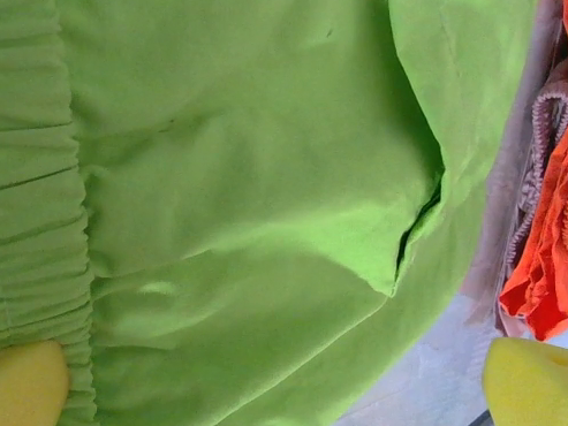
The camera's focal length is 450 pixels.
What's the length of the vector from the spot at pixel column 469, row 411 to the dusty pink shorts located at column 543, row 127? 29.4 cm.
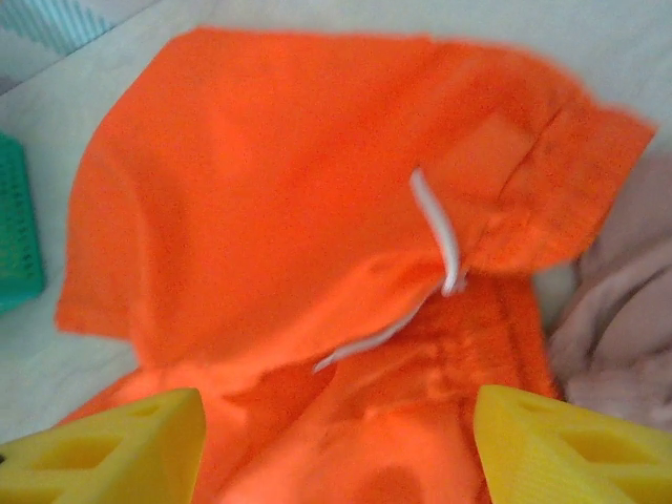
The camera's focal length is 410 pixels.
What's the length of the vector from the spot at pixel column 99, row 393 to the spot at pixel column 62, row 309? 9.4 cm.
